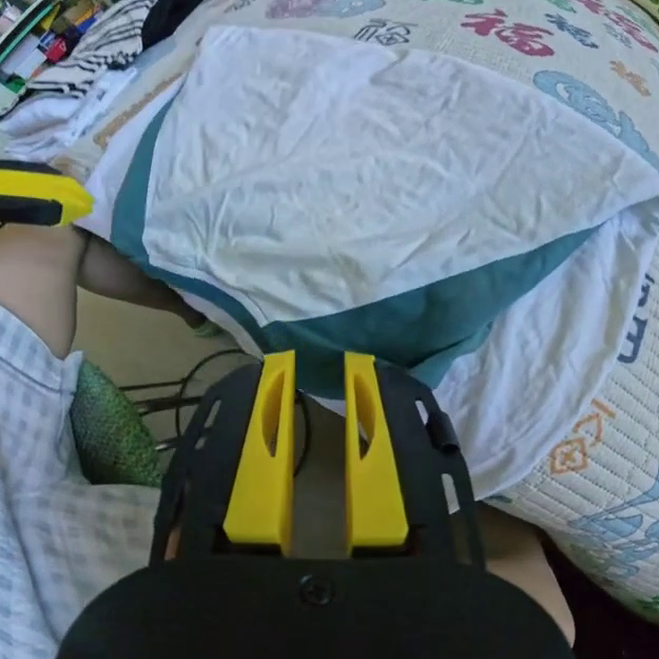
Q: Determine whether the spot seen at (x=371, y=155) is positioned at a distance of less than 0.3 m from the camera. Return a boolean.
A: True
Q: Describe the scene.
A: A gripper with yellow fingers points at a white and teal piece of fabric draped over the edge of a bed with a patterned, quilted cover. A person's bare legs and some checked fabric are visible below, with dark cables on the floor. More fabric, including a black-and-white striped piece, and assorted colourful items are in the upper left corner.
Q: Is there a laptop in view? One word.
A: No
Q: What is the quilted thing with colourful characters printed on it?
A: It is a bed cover or mattress pad.
